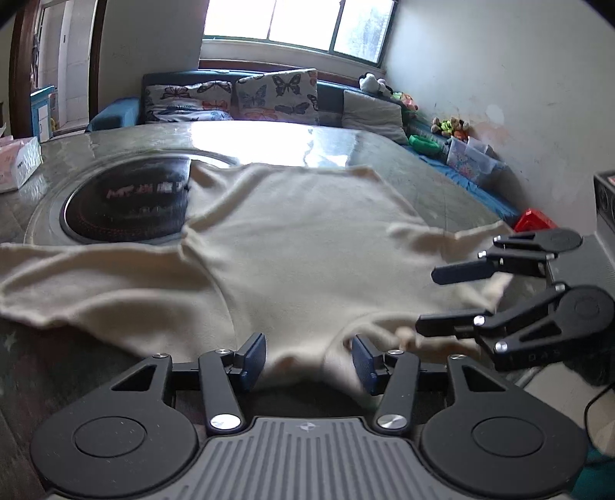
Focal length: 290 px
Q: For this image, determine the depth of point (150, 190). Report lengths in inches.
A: 11.8 in.
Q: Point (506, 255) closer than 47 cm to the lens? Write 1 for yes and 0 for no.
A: 1
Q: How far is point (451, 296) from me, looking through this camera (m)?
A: 0.249 m.
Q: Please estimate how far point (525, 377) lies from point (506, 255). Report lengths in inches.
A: 4.6 in.
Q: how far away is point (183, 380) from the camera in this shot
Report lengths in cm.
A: 8.9 cm.
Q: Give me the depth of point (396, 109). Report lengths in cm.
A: 214.6 cm.
